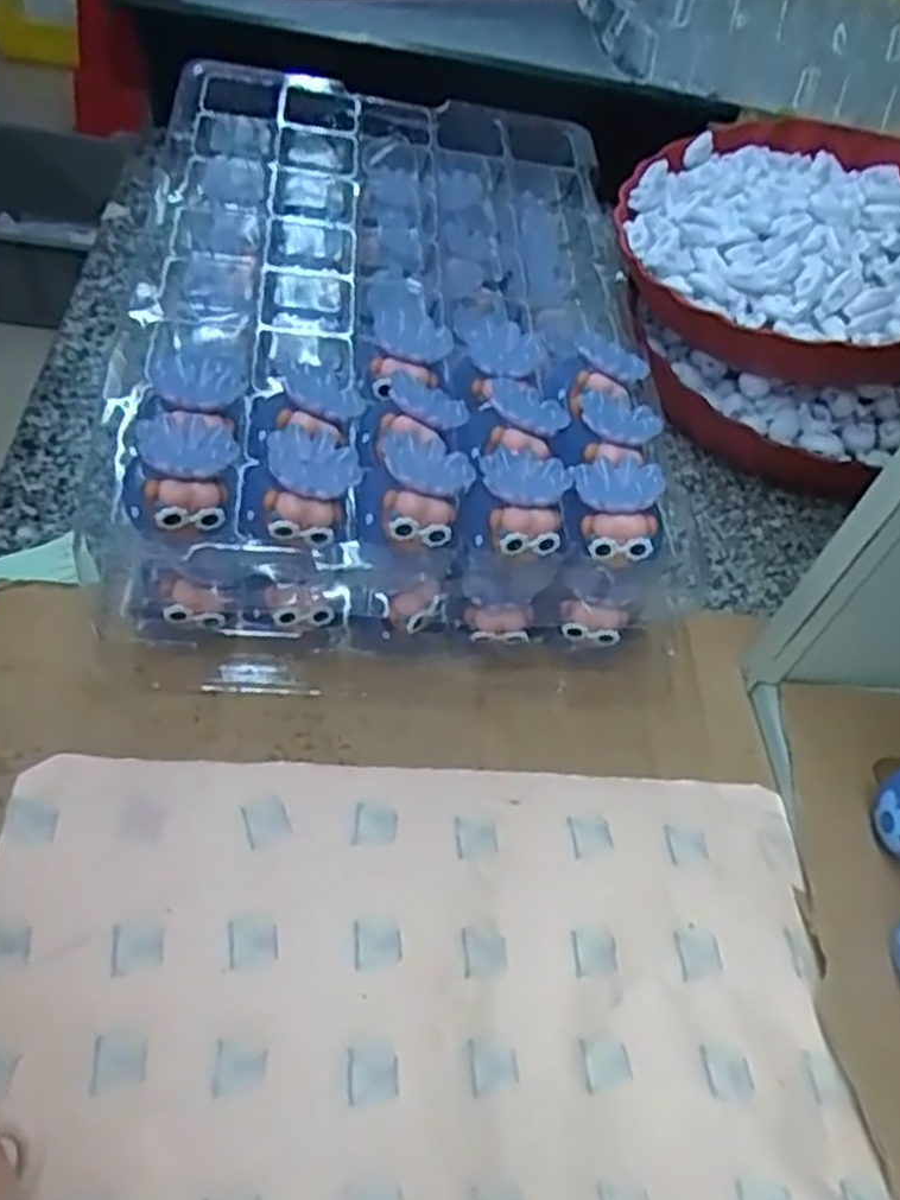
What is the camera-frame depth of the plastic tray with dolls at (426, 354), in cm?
50.2
